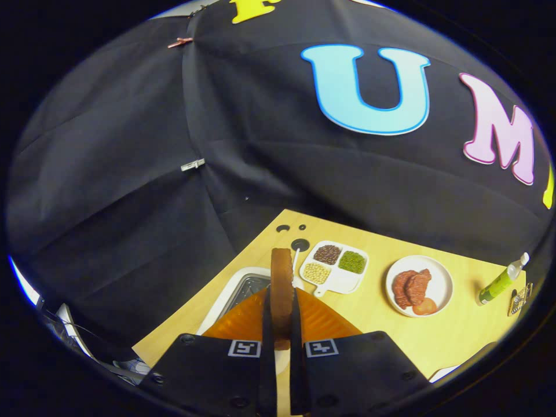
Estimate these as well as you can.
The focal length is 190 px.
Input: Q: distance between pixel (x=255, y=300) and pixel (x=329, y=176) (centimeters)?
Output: I get 50.4 centimeters.
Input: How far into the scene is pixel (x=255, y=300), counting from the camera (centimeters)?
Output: That's 11.9 centimeters.
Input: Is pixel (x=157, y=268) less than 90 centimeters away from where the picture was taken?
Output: yes
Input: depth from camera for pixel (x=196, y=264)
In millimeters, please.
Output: 748 millimeters, roughly.
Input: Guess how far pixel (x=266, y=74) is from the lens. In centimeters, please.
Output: Roughly 42.5 centimeters from the viewpoint.
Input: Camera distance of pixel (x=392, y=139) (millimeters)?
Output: I'd estimate 382 millimeters.
